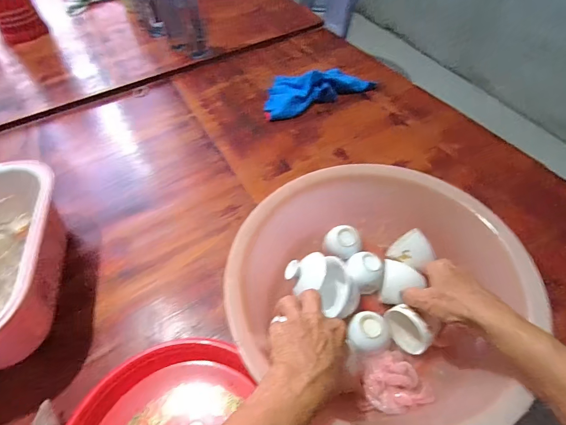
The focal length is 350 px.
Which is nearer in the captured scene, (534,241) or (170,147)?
(534,241)

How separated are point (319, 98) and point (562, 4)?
945 millimetres

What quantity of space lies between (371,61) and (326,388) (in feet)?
2.541

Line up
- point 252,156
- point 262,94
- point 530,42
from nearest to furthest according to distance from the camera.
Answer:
point 252,156 → point 262,94 → point 530,42

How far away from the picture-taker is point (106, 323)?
47.6 centimetres

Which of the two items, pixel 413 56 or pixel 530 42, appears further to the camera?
pixel 413 56

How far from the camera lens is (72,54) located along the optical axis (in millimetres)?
1081

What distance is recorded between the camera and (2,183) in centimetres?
49.6

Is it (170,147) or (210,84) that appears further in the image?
(210,84)

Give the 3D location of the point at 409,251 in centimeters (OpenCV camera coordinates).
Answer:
(16.5, 5.0, 45.0)

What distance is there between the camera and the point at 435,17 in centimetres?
161.2

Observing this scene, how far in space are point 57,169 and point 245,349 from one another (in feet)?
1.766

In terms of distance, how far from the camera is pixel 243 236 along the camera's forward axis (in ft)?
1.354

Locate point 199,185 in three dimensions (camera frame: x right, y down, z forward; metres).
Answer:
(-0.152, -0.049, 0.632)

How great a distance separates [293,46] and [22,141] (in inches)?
26.43

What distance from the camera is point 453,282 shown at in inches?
13.80

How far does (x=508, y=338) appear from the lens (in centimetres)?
29.2

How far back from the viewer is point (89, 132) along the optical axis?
0.751 metres

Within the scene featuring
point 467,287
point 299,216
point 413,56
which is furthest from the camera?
point 413,56

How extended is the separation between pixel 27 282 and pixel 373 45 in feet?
6.844

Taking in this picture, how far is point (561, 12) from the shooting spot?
108.7cm

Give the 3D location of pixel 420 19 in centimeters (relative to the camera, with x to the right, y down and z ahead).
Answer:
(66.9, -93.6, 168.4)

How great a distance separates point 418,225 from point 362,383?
21.9cm
